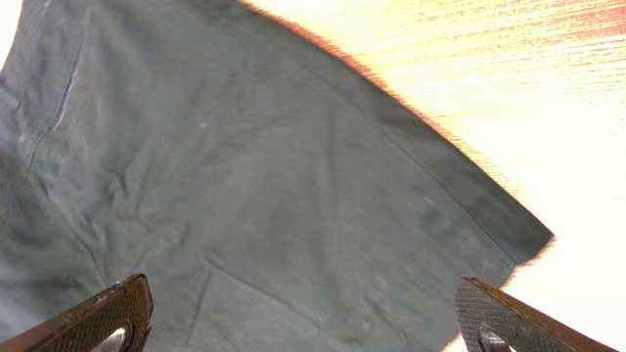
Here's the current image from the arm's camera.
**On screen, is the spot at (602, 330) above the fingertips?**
no

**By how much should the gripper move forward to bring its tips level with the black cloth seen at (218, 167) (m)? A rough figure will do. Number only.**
0.18

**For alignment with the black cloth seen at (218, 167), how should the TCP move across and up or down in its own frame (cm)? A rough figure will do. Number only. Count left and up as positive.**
[+8, -4]

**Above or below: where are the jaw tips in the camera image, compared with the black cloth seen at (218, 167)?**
below

